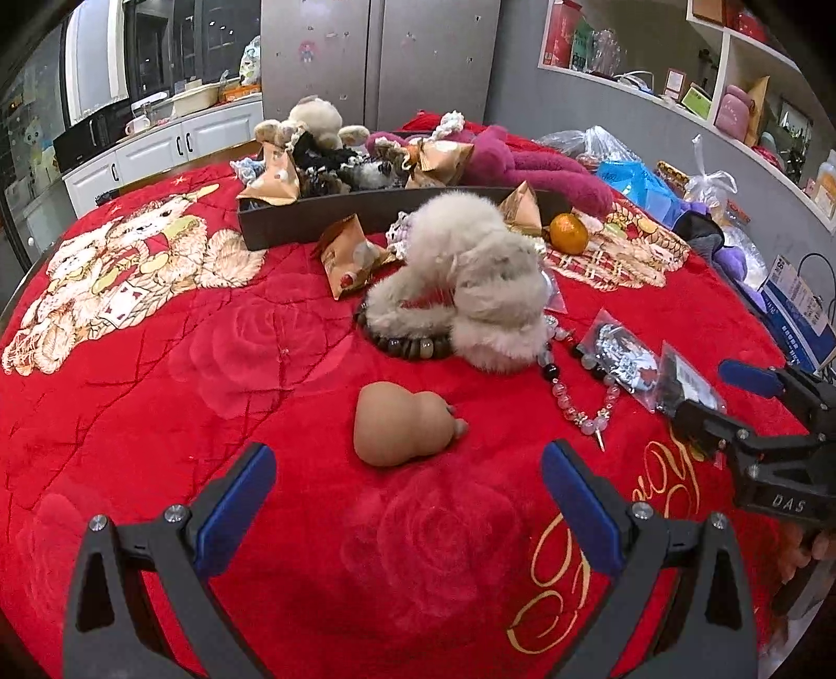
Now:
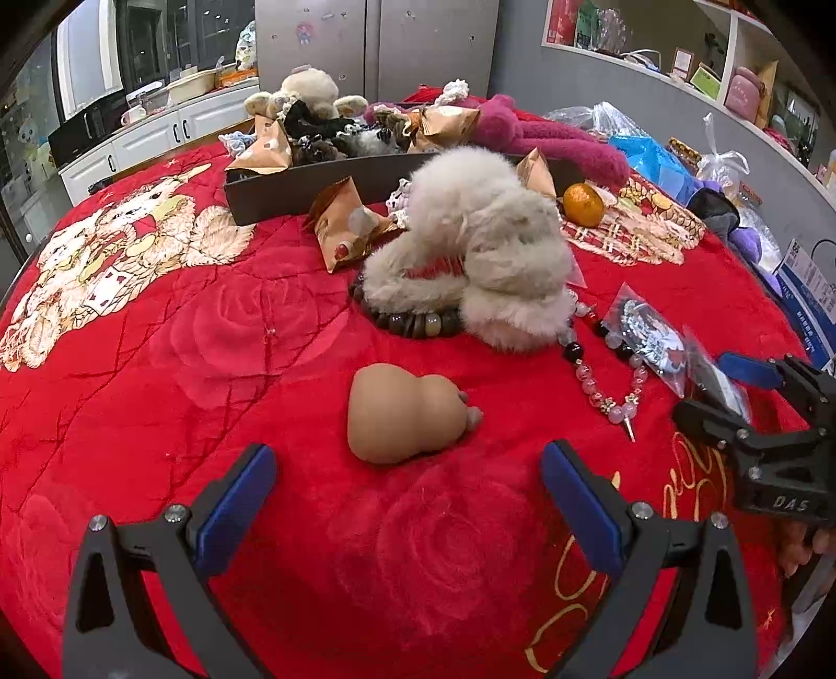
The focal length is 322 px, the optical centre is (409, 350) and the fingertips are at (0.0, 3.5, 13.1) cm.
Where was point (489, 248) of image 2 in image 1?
[475, 284]
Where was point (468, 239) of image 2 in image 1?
[457, 276]
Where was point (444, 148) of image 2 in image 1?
[439, 183]
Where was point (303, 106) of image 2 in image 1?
[310, 137]
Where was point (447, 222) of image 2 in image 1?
[440, 261]
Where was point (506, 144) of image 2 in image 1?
[497, 176]
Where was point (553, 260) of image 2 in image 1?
[531, 294]
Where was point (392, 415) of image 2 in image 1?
[392, 425]
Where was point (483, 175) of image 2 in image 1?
[471, 219]
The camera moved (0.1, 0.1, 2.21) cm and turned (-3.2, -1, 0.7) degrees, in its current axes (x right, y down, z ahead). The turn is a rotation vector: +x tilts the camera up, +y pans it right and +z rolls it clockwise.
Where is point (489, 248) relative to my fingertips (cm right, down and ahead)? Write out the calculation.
In image 1: (475, 284)
Lens distortion: too large to triangulate
Depth by eye ≈ 11.5 cm
Right of the camera ≈ 3.0 cm
Down from the camera ≈ -3.9 cm
Offset = (right, down, depth) - fingertips = (3.0, -3.9, 11.5) - (0.0, 3.5, 13.1) = (3.0, -7.4, -1.6) cm
Between the fingers? no
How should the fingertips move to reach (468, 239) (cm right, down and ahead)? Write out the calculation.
In image 1: (457, 276)
Lens distortion: too large to triangulate
Depth by eye ≈ 11.7 cm
Right of the camera ≈ 2.3 cm
Down from the camera ≈ -4.3 cm
Offset = (right, down, depth) - fingertips = (2.3, -4.3, 11.7) - (0.0, 3.5, 13.1) = (2.3, -7.8, -1.4) cm
Between the fingers? no
